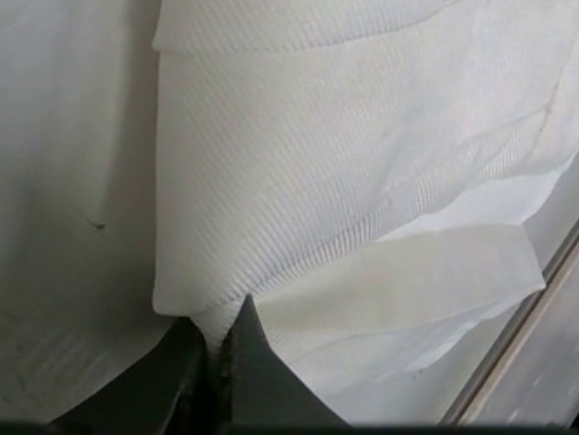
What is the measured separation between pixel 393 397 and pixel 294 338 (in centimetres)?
13.7

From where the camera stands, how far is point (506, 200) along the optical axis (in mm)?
240

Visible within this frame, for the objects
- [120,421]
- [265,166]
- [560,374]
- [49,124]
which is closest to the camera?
[120,421]

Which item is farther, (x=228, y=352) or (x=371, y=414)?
(x=371, y=414)

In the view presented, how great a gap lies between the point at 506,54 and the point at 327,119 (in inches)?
3.22

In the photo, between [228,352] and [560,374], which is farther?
[560,374]

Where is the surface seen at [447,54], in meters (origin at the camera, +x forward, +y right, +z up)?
(0.163, 0.037, 0.038)

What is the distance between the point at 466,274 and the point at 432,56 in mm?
88

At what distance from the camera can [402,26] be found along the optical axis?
142 millimetres

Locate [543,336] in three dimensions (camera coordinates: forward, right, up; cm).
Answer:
(45.6, 16.6, -7.8)

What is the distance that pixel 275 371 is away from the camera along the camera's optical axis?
9.6 centimetres

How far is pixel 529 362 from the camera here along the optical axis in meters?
0.46

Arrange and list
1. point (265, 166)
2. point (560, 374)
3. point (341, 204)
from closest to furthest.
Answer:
1. point (265, 166)
2. point (341, 204)
3. point (560, 374)

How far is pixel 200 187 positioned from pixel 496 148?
12.0 centimetres

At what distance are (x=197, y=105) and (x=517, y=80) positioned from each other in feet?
0.40

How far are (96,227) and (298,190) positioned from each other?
0.04 metres

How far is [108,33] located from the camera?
0.10m

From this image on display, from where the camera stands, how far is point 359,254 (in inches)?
7.08

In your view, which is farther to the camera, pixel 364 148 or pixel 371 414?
pixel 371 414

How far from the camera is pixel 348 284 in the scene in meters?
0.17

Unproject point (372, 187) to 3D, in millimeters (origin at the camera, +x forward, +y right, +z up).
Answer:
(155, 19, 7)

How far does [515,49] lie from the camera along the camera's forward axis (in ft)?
0.63

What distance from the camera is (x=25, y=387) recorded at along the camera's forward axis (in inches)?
4.60
